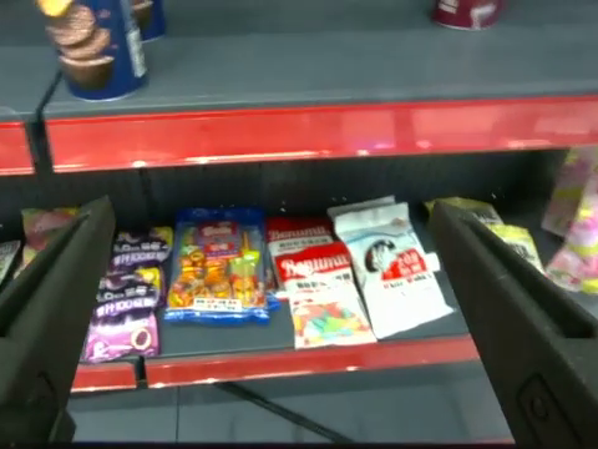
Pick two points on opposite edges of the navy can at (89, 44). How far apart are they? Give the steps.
Real size ≈ 6.1 cm
Opposite edges: (59, 54), (139, 30)
Size in the image = √((139 - 59)² + (54 - 30)²) = 84 px
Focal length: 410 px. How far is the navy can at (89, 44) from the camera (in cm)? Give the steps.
Distance = focal length × real size / size in the image = 410 × 6.1 / 84 = 29.8 cm
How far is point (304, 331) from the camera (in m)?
0.63
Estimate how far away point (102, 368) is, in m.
0.60
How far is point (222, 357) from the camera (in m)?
0.61
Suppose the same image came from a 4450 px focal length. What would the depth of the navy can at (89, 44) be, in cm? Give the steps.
Distance = focal length × real size / size in the image = 4450 × 6.1 / 84 = 323.2 cm
